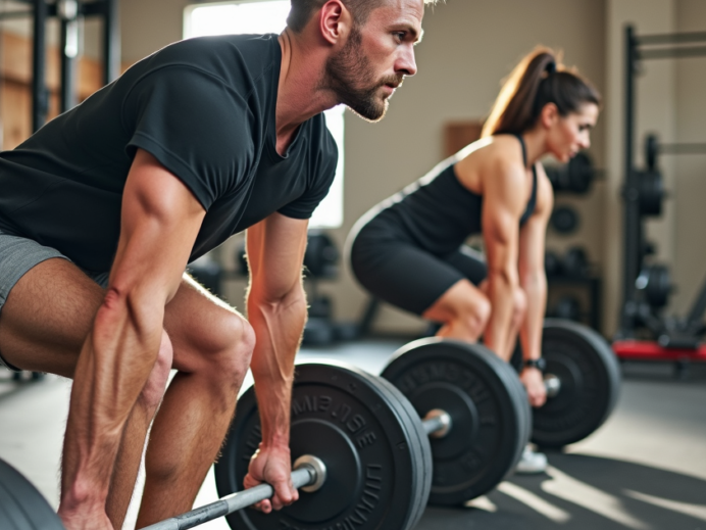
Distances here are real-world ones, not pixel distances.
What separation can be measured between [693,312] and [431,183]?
11.3 feet

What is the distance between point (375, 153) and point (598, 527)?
626 cm

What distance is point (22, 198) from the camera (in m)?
1.26

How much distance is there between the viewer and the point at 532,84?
2.57 metres

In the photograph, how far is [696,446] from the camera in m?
3.11

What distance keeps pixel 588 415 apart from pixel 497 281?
0.73m

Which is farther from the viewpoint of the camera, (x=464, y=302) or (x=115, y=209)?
(x=464, y=302)

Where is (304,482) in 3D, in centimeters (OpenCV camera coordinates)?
(-8, 37, 158)

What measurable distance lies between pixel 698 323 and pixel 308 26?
4.84 meters

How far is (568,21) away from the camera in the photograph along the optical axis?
7594 mm

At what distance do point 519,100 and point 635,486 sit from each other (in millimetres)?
1088

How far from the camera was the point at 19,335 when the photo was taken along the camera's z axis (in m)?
1.20

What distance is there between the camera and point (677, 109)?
24.0 ft

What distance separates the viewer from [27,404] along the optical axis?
3.54 metres

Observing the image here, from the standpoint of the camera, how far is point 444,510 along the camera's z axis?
7.18 ft

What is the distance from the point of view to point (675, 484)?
2.54 m

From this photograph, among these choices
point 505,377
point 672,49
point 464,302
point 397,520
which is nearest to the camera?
point 397,520

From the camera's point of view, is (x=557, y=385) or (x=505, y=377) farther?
(x=557, y=385)

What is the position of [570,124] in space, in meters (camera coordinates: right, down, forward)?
(0.58, -0.38, 2.53)

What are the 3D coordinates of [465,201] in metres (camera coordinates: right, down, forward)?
(0.32, -0.18, 2.63)

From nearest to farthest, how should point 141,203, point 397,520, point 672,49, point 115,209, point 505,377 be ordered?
1. point 141,203
2. point 115,209
3. point 397,520
4. point 505,377
5. point 672,49

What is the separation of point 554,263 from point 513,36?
202 centimetres

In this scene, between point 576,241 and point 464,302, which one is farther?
point 576,241
